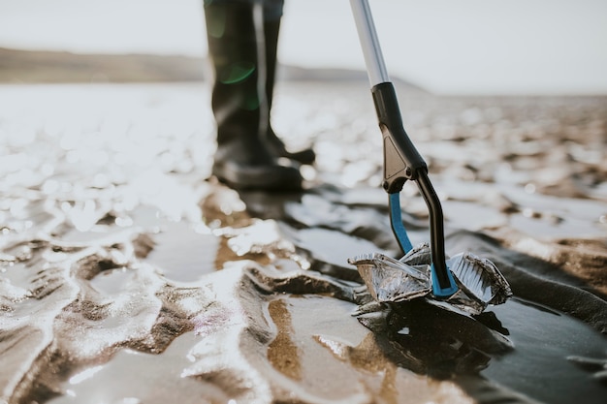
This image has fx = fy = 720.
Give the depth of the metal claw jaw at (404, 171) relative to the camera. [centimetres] 63.8 centimetres.
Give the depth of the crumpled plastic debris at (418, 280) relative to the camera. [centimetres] 61.5 centimetres.
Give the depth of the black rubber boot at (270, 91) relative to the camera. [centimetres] 144.6 centimetres.
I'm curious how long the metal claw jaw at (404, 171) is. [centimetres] About 20.3 centimetres, I think.
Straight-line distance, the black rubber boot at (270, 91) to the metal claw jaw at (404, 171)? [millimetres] It comes to 846 millimetres.
